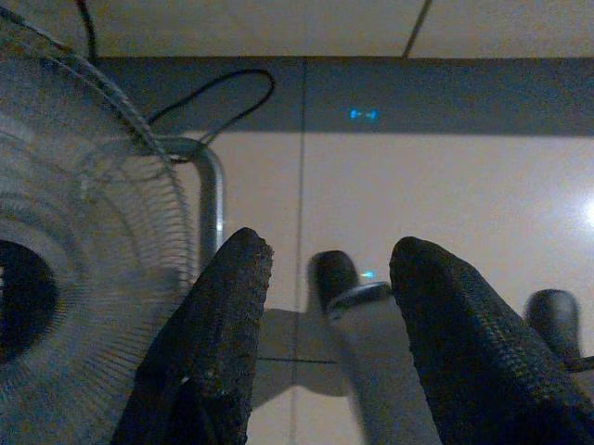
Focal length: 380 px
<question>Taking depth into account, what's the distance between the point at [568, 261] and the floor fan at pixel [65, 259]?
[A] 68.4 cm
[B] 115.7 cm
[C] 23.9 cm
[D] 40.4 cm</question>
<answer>A</answer>
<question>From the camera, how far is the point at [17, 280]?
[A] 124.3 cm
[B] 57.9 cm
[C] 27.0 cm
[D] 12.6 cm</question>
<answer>C</answer>
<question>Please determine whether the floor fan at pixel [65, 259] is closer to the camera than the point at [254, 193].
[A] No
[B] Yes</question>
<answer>B</answer>
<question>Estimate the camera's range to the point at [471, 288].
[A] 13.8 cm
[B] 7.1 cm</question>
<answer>B</answer>
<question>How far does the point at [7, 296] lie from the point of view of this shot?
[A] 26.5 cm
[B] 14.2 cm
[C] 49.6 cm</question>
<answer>A</answer>
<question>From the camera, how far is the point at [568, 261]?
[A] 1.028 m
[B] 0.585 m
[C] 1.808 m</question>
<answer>B</answer>
